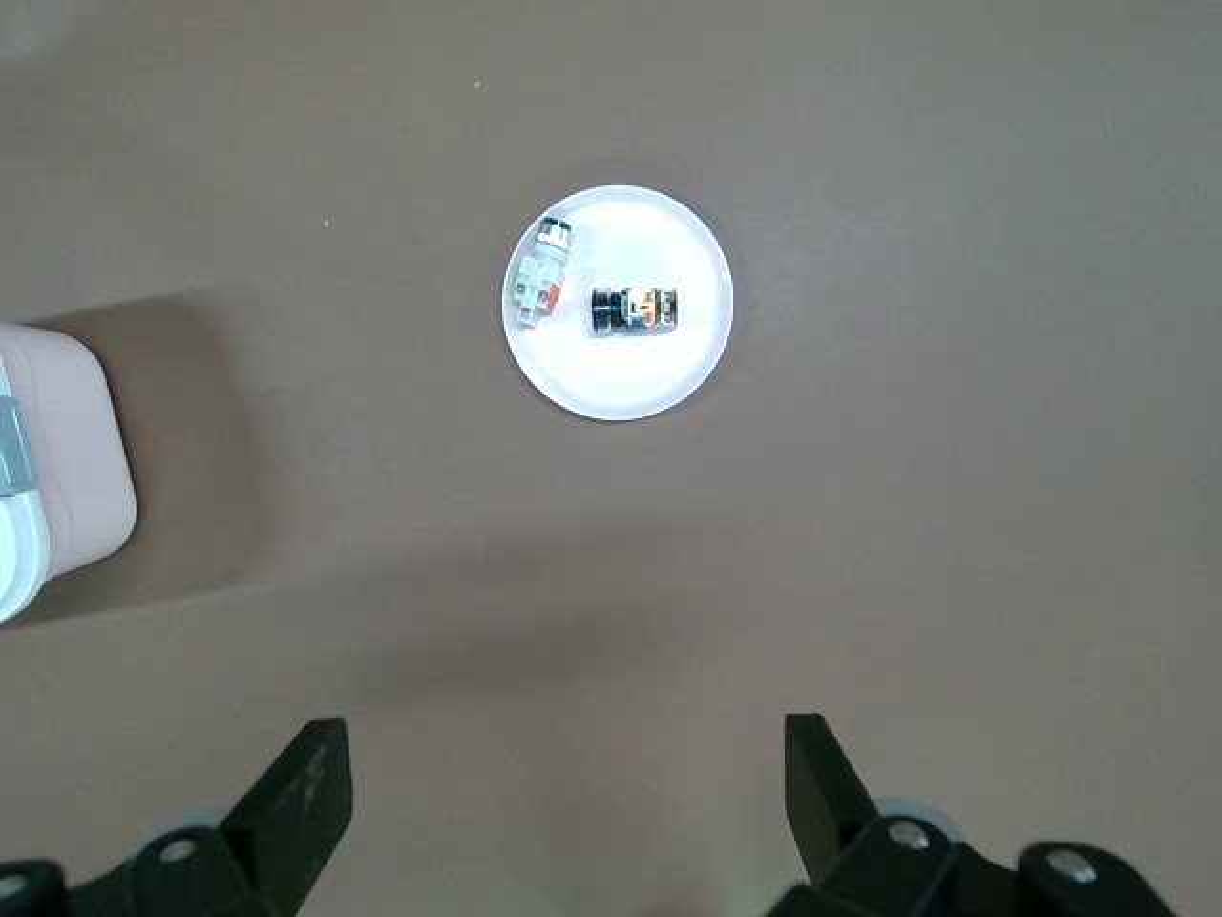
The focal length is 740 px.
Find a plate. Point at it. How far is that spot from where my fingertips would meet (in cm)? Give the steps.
Where the fingertips would meet: pixel (566, 730), depth ≈ 16.4 cm
Plate: pixel (634, 237), depth ≈ 59.4 cm
Ahead = object depth − fingertip depth = 59.4 − 16.4 = 43.0 cm
Right of the fingertips ≈ 2.6 cm
Down from the fingertips ≈ -24.0 cm
Total distance = √(ahead² + right² + down²) = √(43.0² + 2.6² + (-24.0)²) = 49.3 cm
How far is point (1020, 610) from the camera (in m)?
0.61
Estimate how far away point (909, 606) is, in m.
0.61
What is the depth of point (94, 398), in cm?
60.1
